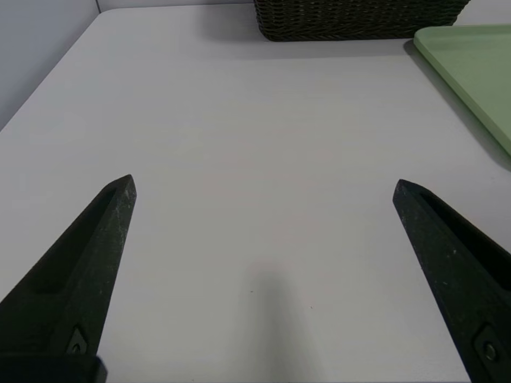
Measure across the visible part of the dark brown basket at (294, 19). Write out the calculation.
Actual size ~ 23.6 cm
Edges: (257, 20), (454, 20)
Size in the image = 454 - 257 = 197 px
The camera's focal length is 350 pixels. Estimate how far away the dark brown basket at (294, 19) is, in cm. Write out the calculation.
Distance = focal length * actual size / size in the image = 350 * 23.6 / 197 = 41.9 cm
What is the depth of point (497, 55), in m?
0.383
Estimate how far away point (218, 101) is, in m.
0.344
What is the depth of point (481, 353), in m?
0.079
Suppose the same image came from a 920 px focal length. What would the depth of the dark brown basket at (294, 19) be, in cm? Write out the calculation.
Distance = focal length * actual size / size in the image = 920 * 23.6 / 197 = 110.2 cm
